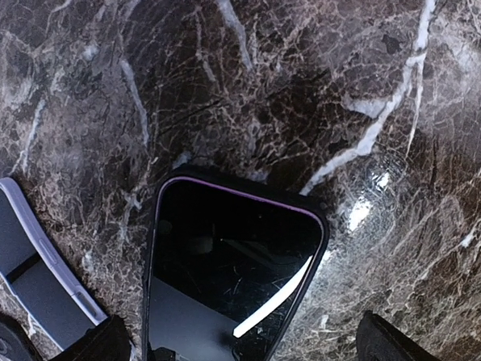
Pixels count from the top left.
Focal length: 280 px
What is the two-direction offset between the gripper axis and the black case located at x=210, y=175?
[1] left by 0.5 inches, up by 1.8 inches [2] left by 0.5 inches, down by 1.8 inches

[1] left by 0.5 inches, up by 1.8 inches

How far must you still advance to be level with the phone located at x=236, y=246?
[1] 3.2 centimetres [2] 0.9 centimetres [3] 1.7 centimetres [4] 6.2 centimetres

[1] 3.2 centimetres

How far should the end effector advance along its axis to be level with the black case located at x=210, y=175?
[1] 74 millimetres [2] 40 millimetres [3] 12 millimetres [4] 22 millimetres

[2] 40 millimetres

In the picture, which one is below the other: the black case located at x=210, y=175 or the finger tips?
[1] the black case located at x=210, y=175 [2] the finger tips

[2] the finger tips

